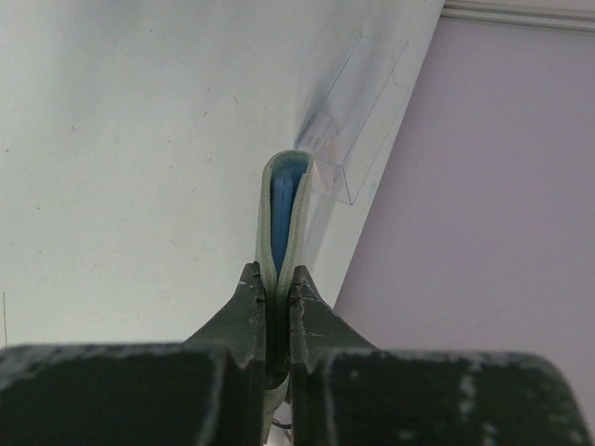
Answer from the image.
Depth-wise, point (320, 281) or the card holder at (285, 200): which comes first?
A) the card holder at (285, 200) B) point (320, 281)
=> A
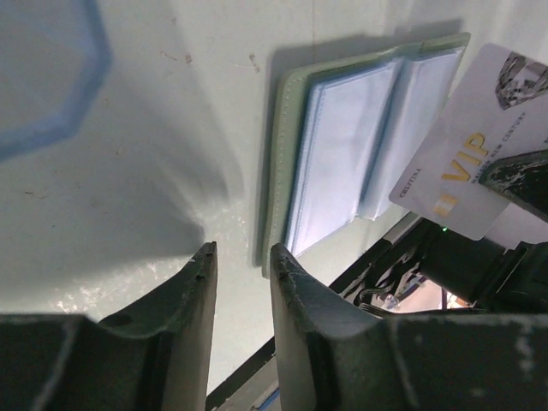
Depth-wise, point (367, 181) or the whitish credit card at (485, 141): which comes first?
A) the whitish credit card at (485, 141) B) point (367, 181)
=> A
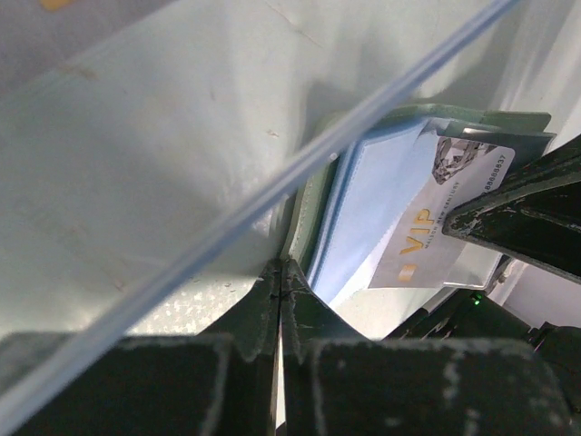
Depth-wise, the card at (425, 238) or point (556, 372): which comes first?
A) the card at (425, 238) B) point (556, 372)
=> A
